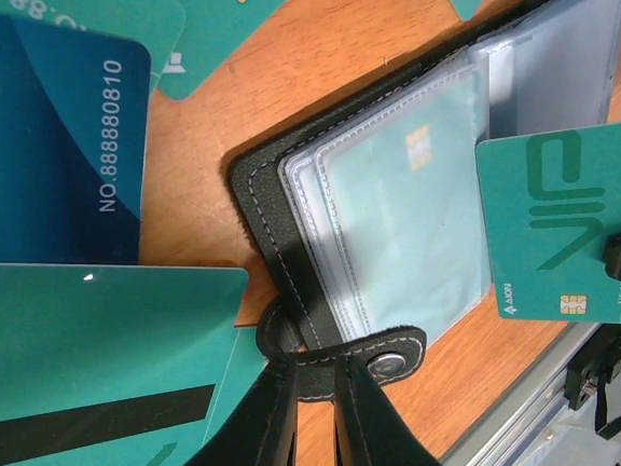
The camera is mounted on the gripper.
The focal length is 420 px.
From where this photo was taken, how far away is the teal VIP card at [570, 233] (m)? 0.132 m
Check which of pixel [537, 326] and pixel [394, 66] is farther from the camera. pixel [537, 326]
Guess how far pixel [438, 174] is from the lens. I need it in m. 0.118 m
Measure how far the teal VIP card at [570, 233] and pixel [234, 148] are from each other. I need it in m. 0.109 m
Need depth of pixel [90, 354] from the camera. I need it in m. 0.090 m
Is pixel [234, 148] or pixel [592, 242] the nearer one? pixel [234, 148]
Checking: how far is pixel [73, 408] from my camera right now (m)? 0.093 m
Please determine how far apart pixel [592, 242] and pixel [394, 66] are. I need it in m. 0.086 m
